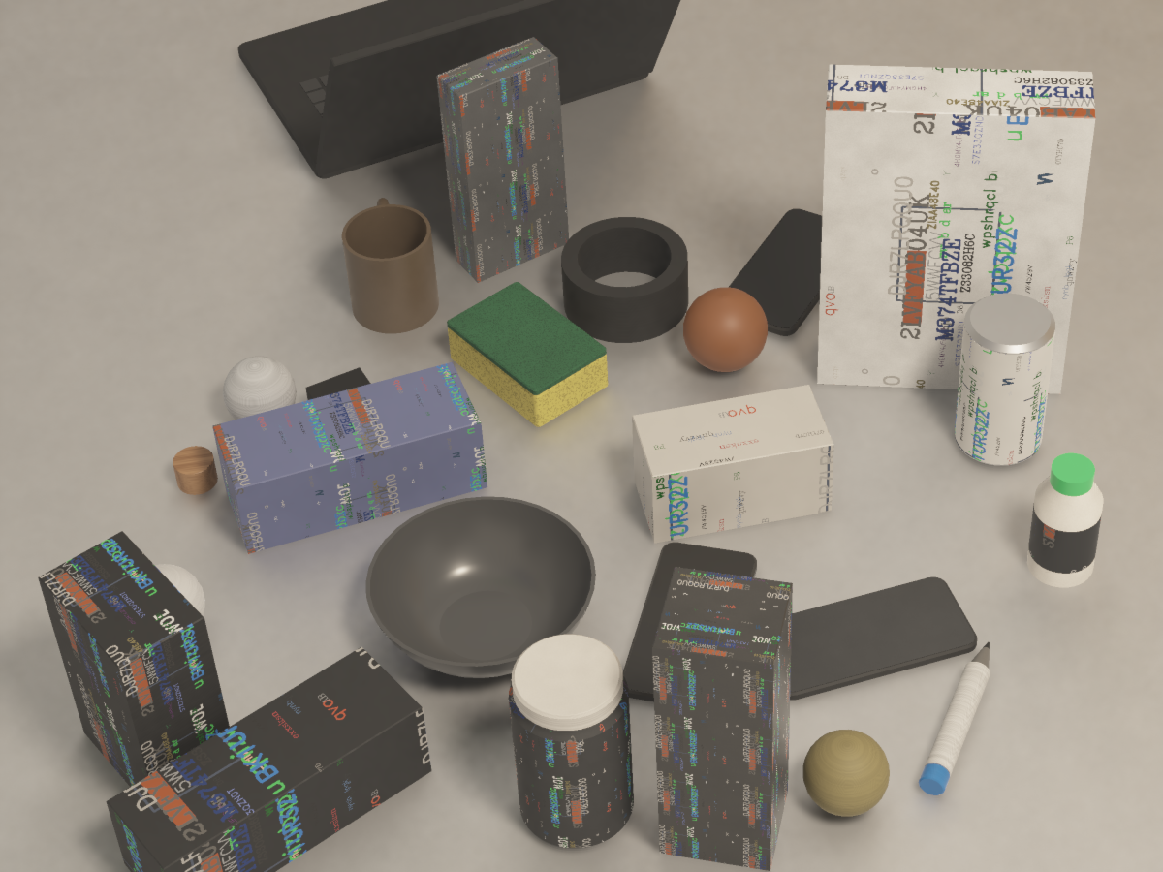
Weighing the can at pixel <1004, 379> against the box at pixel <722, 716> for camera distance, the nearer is the box.
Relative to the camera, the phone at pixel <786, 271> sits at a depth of 1.97 metres.
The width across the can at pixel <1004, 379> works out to 0.06 metres.
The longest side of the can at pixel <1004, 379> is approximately 0.13 metres.
